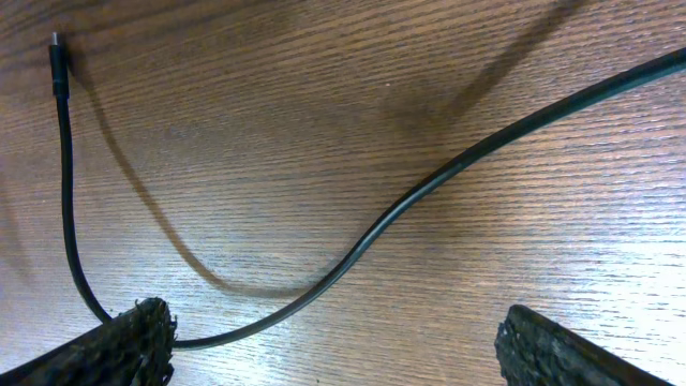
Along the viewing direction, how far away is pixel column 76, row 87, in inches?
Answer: Approximately 7.2 inches.
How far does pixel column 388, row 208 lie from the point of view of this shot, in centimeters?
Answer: About 13.3 centimeters from the camera.
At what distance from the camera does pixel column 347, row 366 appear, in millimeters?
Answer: I'd estimate 157 millimeters.
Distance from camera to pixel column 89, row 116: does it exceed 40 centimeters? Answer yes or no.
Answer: no
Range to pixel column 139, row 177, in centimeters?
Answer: Depth: 18.0 centimeters.
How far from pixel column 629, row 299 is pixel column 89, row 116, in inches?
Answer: The distance is about 9.9 inches.
